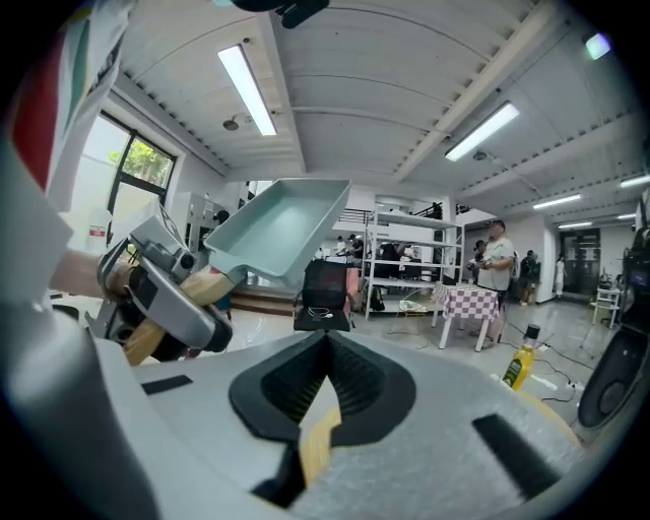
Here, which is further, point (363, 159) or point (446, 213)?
point (446, 213)

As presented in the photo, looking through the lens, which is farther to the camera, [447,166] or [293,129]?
[447,166]

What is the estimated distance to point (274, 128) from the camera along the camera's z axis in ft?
5.05

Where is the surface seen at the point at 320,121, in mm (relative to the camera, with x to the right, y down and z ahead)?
(-78, -2019, 1776)

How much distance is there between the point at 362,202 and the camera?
23.228ft

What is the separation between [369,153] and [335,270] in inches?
92.03

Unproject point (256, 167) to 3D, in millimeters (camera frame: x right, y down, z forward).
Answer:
(-1553, -2076, 2943)

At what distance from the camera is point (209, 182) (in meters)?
2.60

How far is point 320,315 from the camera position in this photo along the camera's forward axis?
4.774 ft

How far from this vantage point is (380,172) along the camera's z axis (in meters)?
3.03

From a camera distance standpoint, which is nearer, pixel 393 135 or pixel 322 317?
pixel 322 317

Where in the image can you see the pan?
(273, 228)

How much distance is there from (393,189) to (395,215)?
0.89 metres

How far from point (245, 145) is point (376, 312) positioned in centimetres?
402.6

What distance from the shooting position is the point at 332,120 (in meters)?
1.75

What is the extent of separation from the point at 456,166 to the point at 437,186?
933mm

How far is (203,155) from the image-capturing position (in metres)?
2.16

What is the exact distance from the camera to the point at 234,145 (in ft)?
7.38
